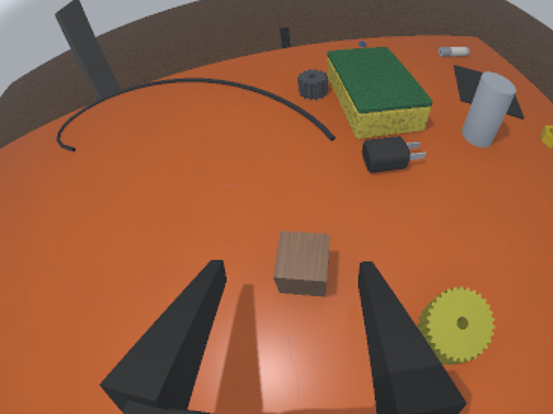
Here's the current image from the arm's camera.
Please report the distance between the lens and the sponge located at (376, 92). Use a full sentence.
Seen from the camera, the sponge located at (376, 92) lies at a depth of 0.242 metres.
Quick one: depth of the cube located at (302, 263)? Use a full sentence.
From where the picture was taken, the cube located at (302, 263) is about 0.170 metres away.
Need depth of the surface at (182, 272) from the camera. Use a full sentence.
The surface at (182, 272) is at a depth of 0.210 metres.
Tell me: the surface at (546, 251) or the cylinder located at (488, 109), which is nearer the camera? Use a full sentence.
In this photo, of the surface at (546, 251) and the cylinder located at (488, 109), the one closer to the camera is the surface at (546, 251).
